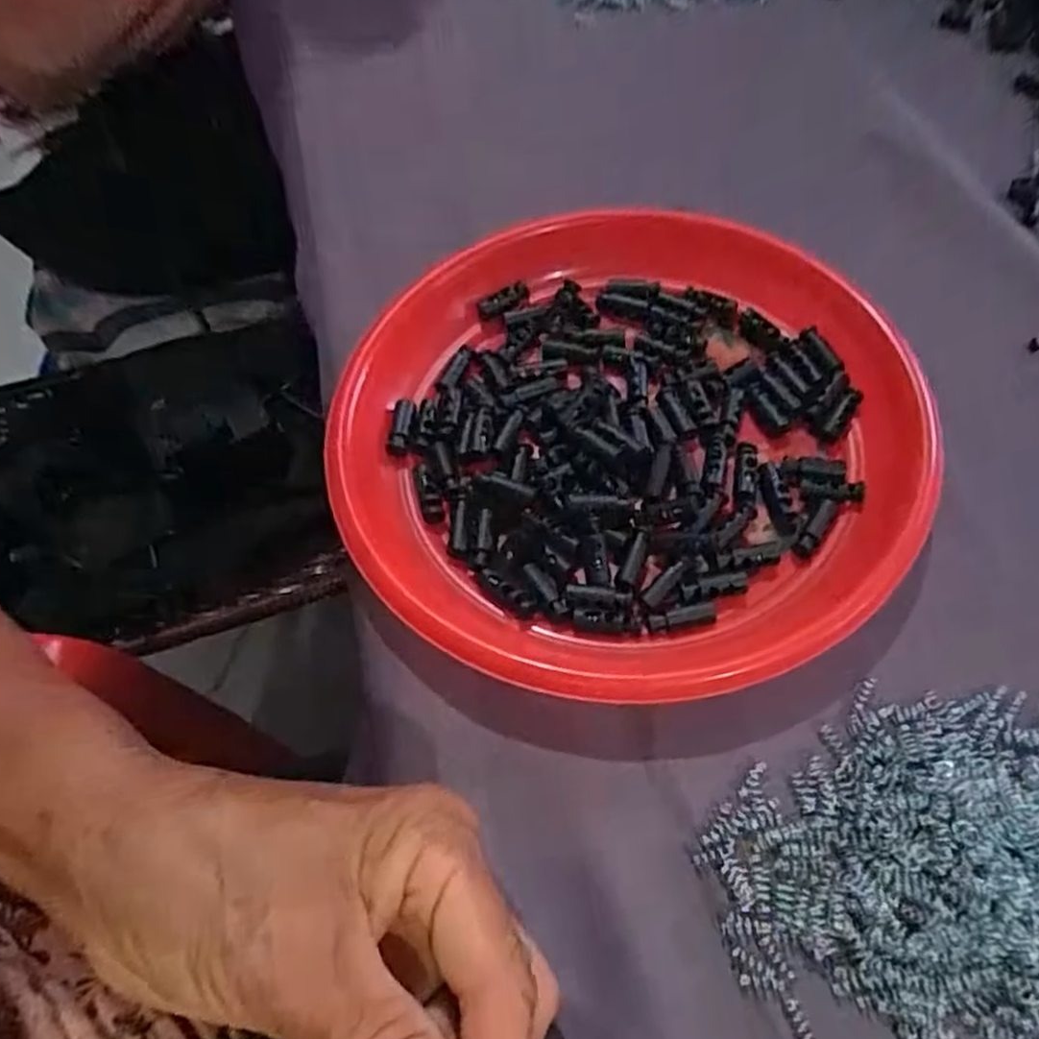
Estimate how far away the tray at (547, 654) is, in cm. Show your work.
Edges: (326, 459), (943, 459)
True span: about 24.4 cm
Span in pixels = 943 - 326 = 617 px
Focal length: about 730 px
Distance = focal length * true span / span in pixels = 730 * 24.4 / 617 = 28.9 cm
